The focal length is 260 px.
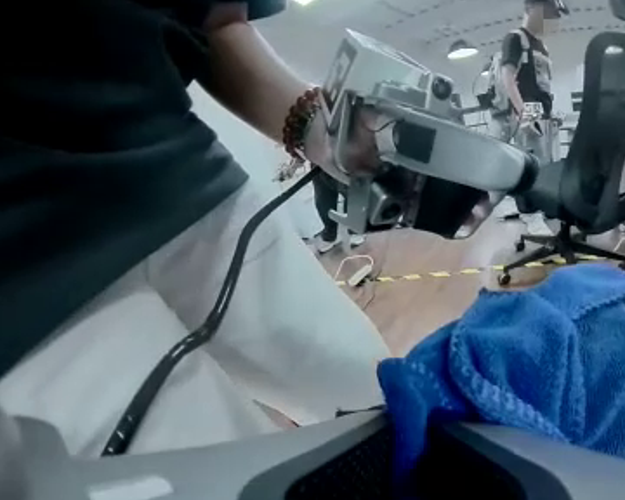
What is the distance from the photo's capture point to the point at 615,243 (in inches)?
30.02

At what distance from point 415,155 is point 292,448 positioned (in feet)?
0.464

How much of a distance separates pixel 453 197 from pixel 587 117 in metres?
0.757

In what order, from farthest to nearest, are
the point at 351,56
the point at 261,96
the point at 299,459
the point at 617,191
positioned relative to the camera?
1. the point at 617,191
2. the point at 261,96
3. the point at 351,56
4. the point at 299,459

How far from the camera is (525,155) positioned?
89 millimetres

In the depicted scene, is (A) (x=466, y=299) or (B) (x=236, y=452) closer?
(B) (x=236, y=452)

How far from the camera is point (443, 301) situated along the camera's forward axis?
3.550 ft

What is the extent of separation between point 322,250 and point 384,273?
2.915 ft

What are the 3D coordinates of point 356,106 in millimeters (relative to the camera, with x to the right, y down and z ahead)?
(23, -94, 164)

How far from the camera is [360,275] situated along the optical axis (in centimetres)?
159.1

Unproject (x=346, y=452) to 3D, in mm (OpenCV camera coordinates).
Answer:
(6, 59, 65)

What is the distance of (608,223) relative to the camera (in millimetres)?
511

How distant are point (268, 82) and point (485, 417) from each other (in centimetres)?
29.6

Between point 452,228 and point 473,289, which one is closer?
point 452,228

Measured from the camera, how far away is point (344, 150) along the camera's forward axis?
17.6 cm

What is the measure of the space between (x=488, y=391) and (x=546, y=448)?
29mm

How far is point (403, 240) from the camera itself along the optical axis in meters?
1.883

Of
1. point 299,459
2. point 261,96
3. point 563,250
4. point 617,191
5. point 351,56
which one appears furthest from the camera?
point 563,250

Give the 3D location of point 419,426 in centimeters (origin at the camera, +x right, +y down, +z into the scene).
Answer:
(3.4, 6.4, 7.6)

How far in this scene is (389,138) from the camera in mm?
145

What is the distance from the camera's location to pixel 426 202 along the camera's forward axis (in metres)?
0.176

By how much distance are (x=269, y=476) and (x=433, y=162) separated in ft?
0.472

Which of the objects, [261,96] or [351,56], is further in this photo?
[261,96]
